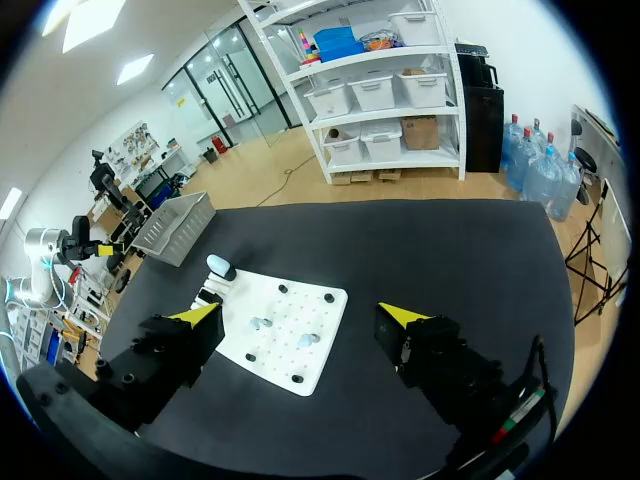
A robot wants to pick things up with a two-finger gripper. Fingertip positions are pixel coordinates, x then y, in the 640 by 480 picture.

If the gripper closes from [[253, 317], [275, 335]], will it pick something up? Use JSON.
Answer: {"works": true}

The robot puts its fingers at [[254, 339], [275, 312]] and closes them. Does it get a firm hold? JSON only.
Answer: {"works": true}

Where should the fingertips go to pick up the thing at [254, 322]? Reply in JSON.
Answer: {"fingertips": [[254, 344], [273, 306]]}

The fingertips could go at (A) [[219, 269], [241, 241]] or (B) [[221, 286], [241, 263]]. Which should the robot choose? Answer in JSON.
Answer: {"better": "B", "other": "finger_hits_object"}

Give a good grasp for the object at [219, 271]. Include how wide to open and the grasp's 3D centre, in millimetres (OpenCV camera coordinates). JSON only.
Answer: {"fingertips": [[217, 280], [230, 260]], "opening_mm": 48, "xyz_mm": [-157, 71, 376]}

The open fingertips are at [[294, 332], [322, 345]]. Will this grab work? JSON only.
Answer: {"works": false, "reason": "slips"}

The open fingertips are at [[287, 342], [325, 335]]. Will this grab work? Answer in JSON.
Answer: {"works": false, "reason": "slips"}

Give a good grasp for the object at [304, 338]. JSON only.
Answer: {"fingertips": [[306, 323], [309, 354]]}

